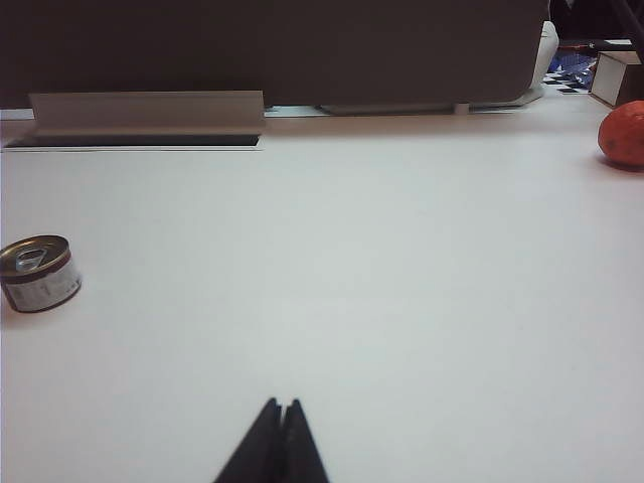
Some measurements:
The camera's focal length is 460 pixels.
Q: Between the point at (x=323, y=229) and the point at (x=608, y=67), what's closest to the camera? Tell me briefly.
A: Closer: the point at (x=323, y=229)
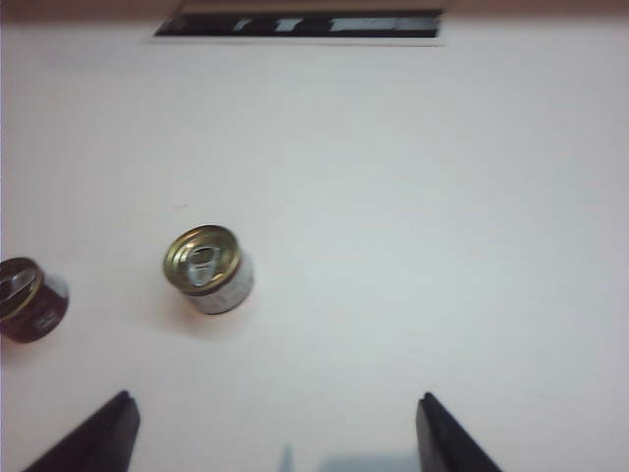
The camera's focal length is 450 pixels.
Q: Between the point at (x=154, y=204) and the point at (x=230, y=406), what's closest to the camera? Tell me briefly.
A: Closer: the point at (x=230, y=406)
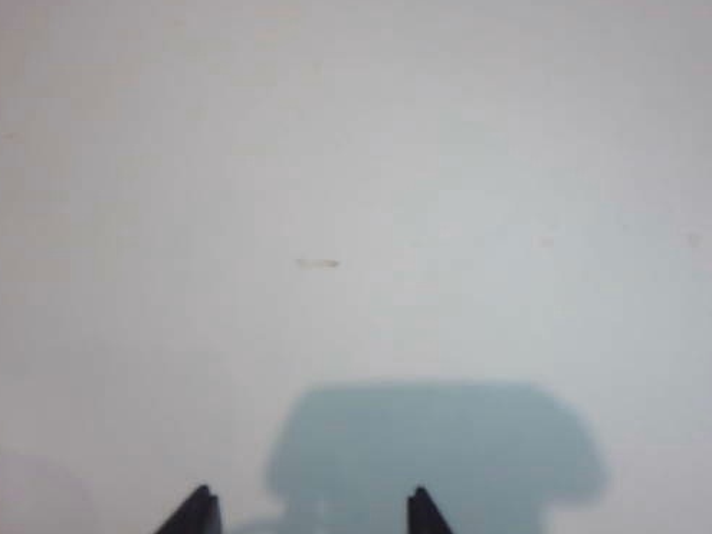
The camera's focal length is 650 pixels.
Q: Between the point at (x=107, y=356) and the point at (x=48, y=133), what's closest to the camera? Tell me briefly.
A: Closer: the point at (x=107, y=356)
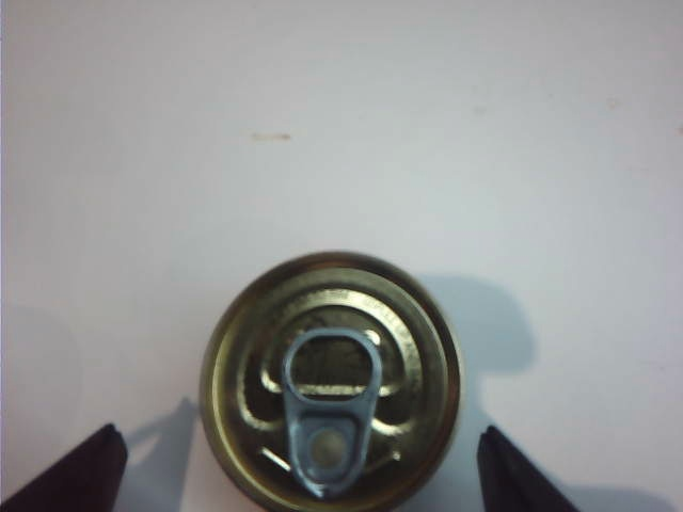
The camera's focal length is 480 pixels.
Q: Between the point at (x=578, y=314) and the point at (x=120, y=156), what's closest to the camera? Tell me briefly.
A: Closer: the point at (x=578, y=314)
